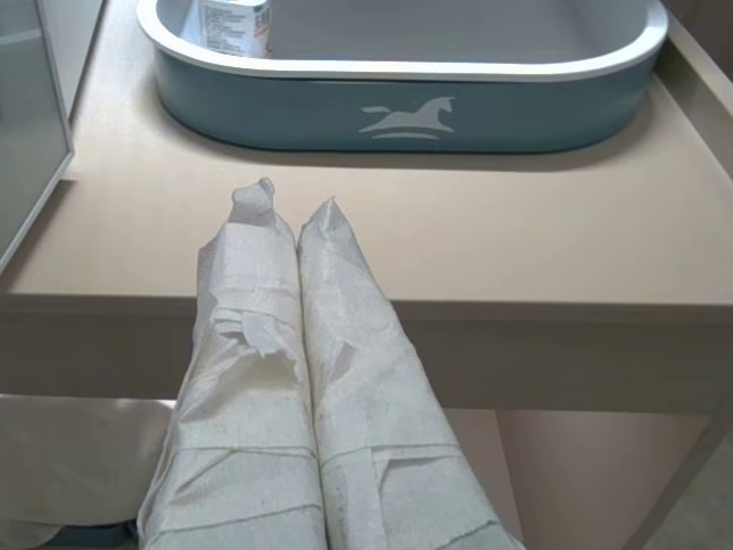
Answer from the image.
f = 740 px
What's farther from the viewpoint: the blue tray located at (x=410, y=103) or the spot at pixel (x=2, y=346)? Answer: Farther: the blue tray located at (x=410, y=103)
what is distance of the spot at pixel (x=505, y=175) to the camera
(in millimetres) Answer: Roughly 474 mm from the viewpoint.
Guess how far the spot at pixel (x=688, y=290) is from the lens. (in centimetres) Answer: About 41.5 cm from the camera.
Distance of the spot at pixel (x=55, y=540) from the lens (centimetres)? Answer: Around 74.2 cm.
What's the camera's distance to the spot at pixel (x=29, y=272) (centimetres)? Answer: It's 37.8 cm away.
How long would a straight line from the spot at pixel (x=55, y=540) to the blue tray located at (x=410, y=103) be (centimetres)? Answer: I'd say 60.1 cm.
